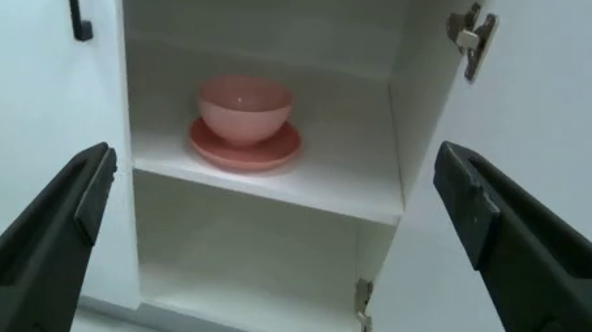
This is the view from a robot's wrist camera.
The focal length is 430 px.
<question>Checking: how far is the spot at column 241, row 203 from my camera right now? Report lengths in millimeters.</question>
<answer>930</answer>
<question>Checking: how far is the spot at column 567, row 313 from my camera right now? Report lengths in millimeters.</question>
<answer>77</answer>
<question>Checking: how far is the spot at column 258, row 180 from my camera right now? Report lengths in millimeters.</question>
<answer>587</answer>
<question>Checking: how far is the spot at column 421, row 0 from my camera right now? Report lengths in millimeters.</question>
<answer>739</answer>
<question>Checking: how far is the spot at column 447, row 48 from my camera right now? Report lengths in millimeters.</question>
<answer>528</answer>
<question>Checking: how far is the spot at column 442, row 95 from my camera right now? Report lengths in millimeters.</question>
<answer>508</answer>
